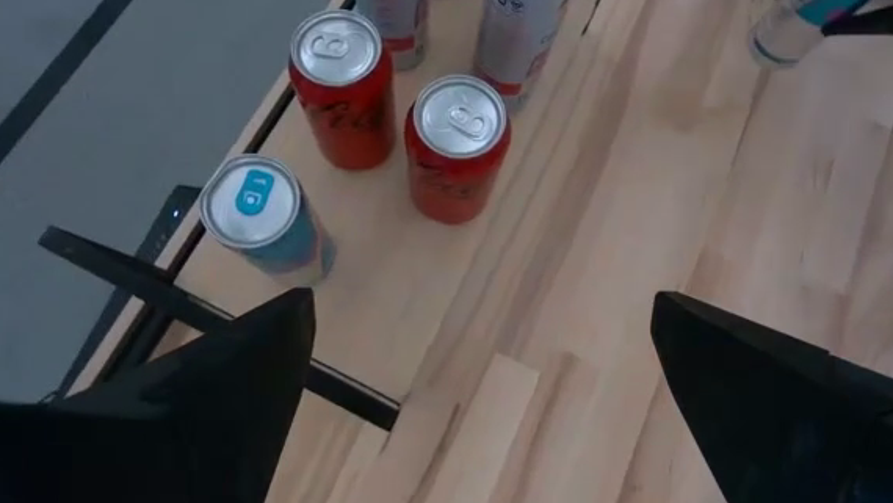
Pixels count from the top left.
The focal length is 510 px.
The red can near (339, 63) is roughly six centimetres across.
